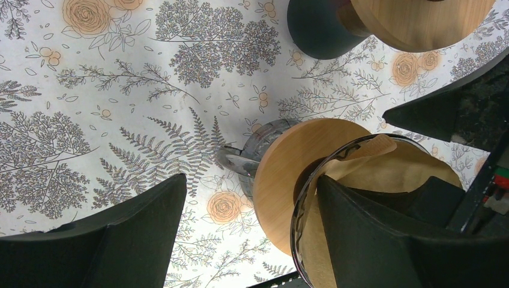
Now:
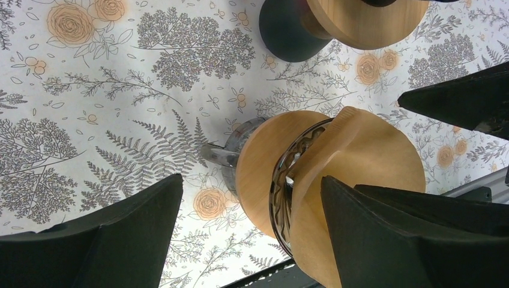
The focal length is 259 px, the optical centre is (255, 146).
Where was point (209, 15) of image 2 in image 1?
[233, 5]
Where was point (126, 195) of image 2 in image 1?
[138, 195]
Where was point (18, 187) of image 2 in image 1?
[32, 181]
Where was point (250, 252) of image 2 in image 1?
[264, 259]
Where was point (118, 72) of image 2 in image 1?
[134, 66]
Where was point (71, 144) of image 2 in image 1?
[84, 139]
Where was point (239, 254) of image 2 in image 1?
[252, 260]
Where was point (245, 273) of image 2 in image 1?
[257, 280]
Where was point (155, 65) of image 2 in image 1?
[173, 59]
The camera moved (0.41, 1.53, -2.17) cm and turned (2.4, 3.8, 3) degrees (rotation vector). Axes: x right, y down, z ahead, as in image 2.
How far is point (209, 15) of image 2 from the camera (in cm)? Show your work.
Match in image 1: (233, 5)
Lens distortion: small
With the camera's turn undone = (233, 5) rotated by (-2.4, -3.8, -3) degrees = (209, 19)
Disparity in y = 19 - 15 = 4 px, too small to triangulate
Depth by eye ≈ 29.4 cm
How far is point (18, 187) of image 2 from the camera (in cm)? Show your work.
Match in image 1: (32, 181)
Lens distortion: small
With the camera's turn undone = (32, 181) rotated by (-2.4, -3.8, -3) degrees = (1, 208)
Disparity in y = 208 - 187 = 21 px
Pixels from centre = 208 - 146 = 62 px
Depth = (focal length * move down - pixels from centre * move ahead) / disparity = (259 * 1.53 - 62 * (-2.17)) / 21 = (396.27 - (-134.54)) / 21 = 530.81 / 21 = 25.3 cm
